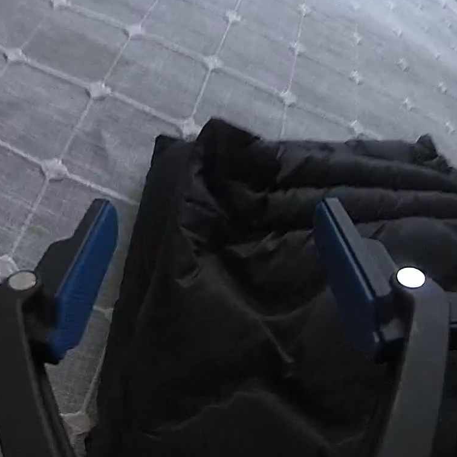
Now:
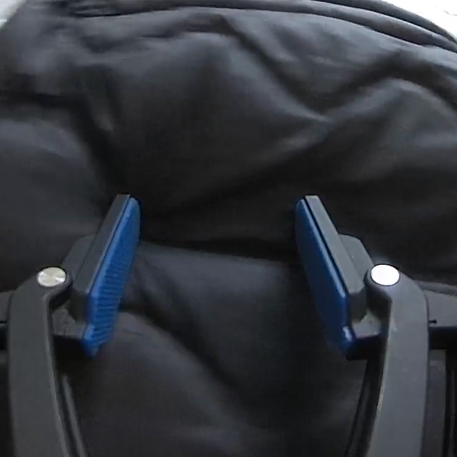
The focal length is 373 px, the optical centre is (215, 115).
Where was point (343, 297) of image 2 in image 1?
on the gripper
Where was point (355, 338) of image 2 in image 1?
on the gripper
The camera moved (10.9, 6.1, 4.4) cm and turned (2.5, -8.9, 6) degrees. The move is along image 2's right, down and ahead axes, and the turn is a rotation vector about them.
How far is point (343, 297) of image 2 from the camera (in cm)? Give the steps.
Same point in image 1: it moves with the camera, so can't triangulate
Depth by eye ≈ 7.1 cm
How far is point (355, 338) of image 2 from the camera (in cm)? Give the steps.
Same point in image 1: it moves with the camera, so can't triangulate
Depth by eye ≈ 6.2 cm
